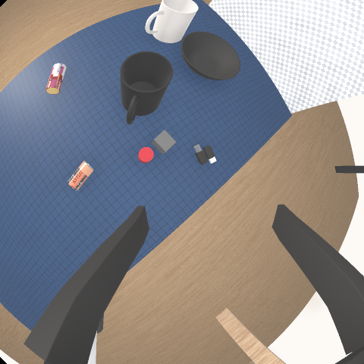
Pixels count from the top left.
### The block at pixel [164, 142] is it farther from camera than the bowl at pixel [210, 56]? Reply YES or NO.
NO

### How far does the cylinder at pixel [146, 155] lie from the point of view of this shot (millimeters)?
288

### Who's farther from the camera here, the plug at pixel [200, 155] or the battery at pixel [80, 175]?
plug

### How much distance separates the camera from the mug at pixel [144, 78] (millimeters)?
289

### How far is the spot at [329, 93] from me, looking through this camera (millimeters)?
320

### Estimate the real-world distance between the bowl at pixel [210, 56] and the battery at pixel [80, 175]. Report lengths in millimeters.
414

